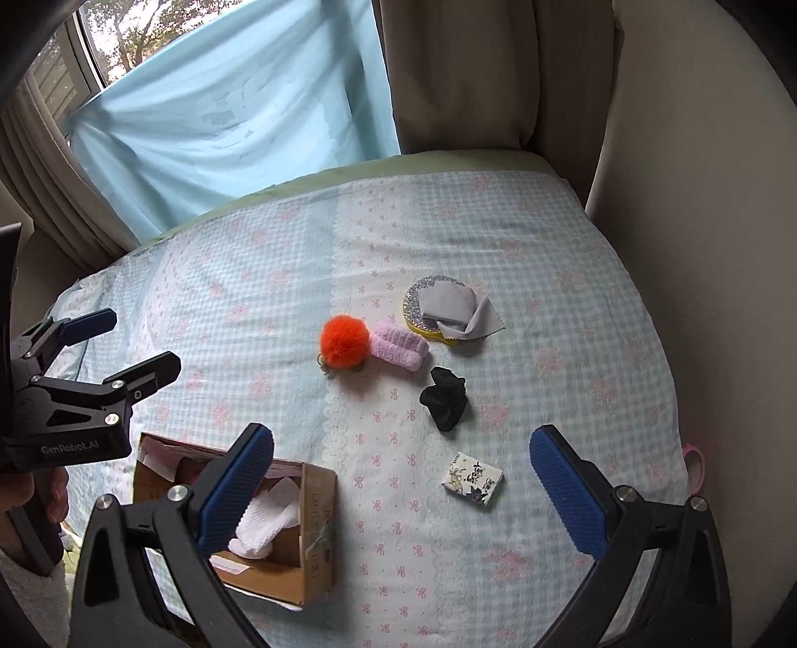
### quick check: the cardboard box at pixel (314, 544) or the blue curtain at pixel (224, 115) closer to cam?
The cardboard box

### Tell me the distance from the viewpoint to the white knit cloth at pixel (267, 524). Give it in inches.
12.0 inches

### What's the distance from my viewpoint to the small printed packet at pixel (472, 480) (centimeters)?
33.4 centimeters

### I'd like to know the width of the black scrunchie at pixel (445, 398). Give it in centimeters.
6.2 centimeters

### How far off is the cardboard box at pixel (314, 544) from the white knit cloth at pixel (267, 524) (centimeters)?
8.0 centimeters

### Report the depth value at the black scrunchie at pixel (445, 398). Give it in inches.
14.9 inches

